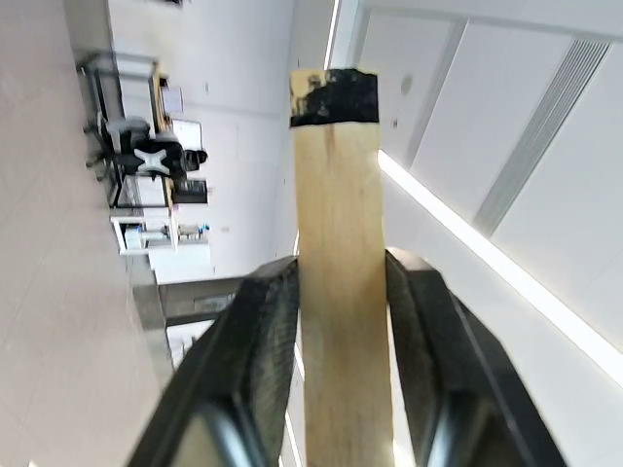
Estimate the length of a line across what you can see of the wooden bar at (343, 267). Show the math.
True size ≈ 2.5 cm
Edges: (300, 270), (383, 266)
Size in the image = √((383 - 300)² + (270 - 266)²) = 83 px
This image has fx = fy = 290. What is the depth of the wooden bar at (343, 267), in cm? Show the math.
Depth = focal length · true size / size in the image = 290 · 2.5 / 83 = 8.7 cm
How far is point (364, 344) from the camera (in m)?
0.09
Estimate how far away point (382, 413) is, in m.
0.09
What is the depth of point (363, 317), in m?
0.09
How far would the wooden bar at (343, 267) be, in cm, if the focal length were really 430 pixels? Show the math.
Depth = focal length · true size / size in the image = 430 · 2.5 / 83 = 13.0 cm
